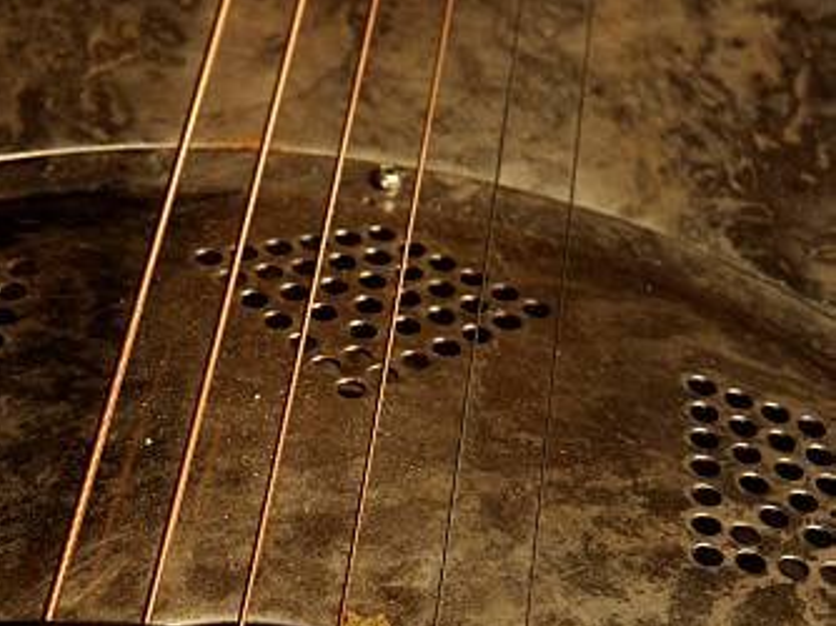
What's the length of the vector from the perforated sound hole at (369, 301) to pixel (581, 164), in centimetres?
Best guess: 5.1 cm.

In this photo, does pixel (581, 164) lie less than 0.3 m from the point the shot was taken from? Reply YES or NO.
NO

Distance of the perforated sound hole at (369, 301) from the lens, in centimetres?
Its depth is about 39.9 cm.

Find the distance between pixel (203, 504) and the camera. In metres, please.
Roughly 0.359 m from the viewpoint.

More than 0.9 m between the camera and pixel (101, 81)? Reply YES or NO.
NO

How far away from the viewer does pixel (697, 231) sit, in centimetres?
Its depth is about 42.9 cm.

